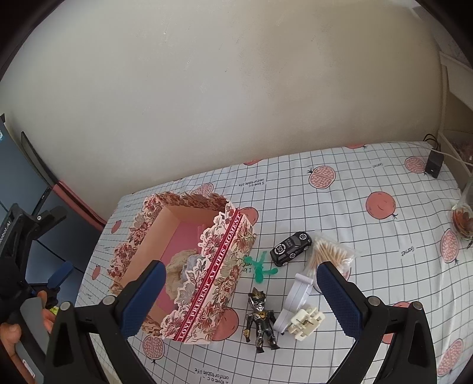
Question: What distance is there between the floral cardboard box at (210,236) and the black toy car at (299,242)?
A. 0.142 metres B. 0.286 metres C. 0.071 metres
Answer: A. 0.142 metres

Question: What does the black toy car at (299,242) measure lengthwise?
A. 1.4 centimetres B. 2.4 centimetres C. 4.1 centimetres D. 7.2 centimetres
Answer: D. 7.2 centimetres

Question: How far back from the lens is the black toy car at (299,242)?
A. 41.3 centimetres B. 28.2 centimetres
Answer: B. 28.2 centimetres

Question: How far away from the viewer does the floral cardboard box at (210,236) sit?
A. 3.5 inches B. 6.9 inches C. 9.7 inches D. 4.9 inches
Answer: C. 9.7 inches

